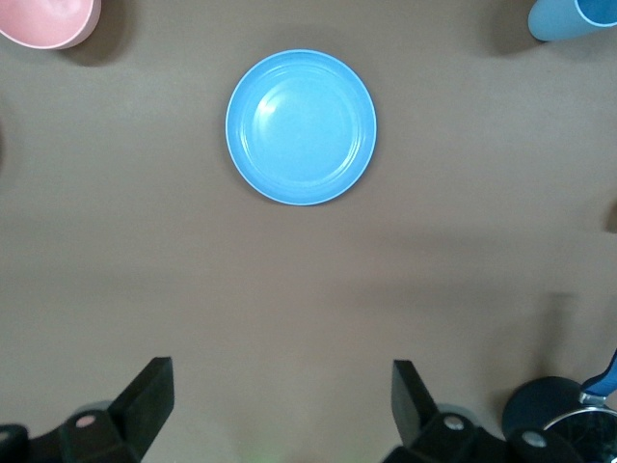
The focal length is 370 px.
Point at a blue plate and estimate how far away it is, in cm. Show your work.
Position in the image: (301, 124)
Opposite edges: (301, 50), (301, 204)
Apparent size = 204 − 50 = 154 px
Real size ≈ 19.9 cm
Distance = focal length × real size ÷ apparent size = 370 × 19.9 ÷ 154 = 47.8 cm
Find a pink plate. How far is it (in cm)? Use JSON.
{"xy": [45, 24], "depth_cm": 46.4}
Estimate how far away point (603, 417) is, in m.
0.517
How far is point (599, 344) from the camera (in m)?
0.589
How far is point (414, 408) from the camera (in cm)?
11.7
